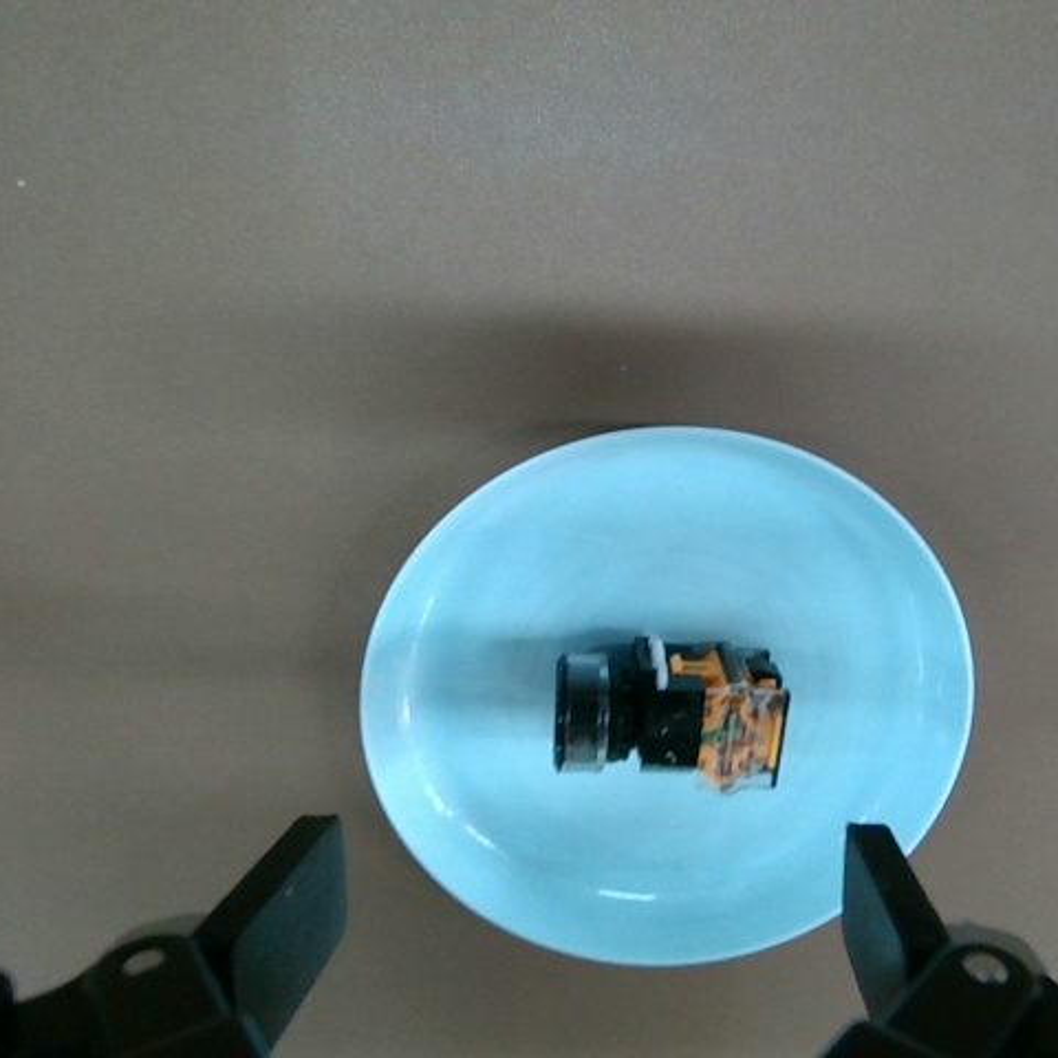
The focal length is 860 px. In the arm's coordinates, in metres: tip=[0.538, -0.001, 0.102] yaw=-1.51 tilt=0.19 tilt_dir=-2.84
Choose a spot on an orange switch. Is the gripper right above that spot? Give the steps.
Orange switch: pixel (668, 717)
Going straight down, the gripper lands at: (603, 627)
Error right in the image ≈ 0.018 m
Error up in the image ≈ -0.015 m
Image right, in the arm's axes = (cos(yaw), sin(yaw)) = (cos(-1.51), sin(-1.51)) = (0.061, -0.998)
Image up, in the arm's axes = (-sin(yaw), cos(yaw)) = (0.998, 0.061)
Move = error right × image right + error up × image up = 0.018 × (0.061, -0.998) + (-0.015) × (0.998, 0.061) = (-0.014, -0.019) m
Target = tip + move = (0.538, -0.001) + (-0.014, -0.019) = (0.524, -0.020) m
Distance to move = √((-0.014)² + (-0.019)²) = 0.024 m
Lined up (within 0.02 m)? 0.024 ≥ 0.02, so no
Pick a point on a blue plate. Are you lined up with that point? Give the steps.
Blue plate: pixel (499, 594)
Going straight down, the gripper lands at: (603, 627)
Error right in the image ≈ -0.030 m
Error up in the image ≈ 0.013 m
Image right, in the arm's axes = (cos(yaw), sin(yaw)) = (cos(-1.51), sin(-1.51)) = (0.061, -0.998)
Image up, in the arm's axes = (-sin(yaw), cos(yaw)) = (0.998, 0.061)
Move = error right × image right + error up × image up = -0.030 × (0.061, -0.998) + 0.013 × (0.998, 0.061) = (0.011, 0.031) m
Target = tip + move = (0.538, -0.001) + (0.011, 0.031) = (0.549, 0.030) m
Distance to move = √(0.011² + 0.031²) = 0.033 m
Lined up (within 0.02 m)? 0.033 ≥ 0.02, so no
